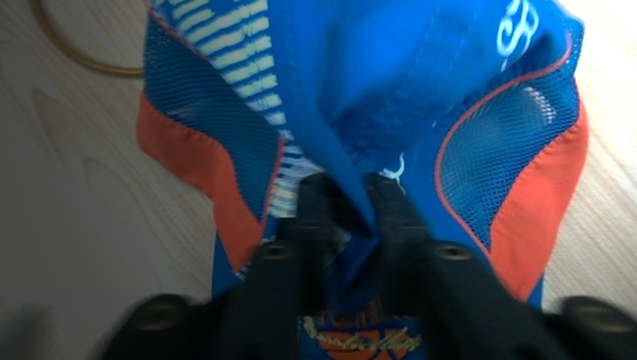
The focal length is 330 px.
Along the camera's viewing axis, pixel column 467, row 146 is 14.3 cm out.
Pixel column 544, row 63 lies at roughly 12.2 cm from the camera.
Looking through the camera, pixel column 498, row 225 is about 14.8 cm away.
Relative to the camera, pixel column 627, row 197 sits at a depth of 15.9 cm.
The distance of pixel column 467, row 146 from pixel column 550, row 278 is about 7.8 cm.
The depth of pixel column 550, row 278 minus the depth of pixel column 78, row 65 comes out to -3.7 cm.
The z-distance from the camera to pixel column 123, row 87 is 18.9 cm.
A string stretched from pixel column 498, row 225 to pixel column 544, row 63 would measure 7.0 cm.
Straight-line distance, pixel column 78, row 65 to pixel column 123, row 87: 3.3 cm.
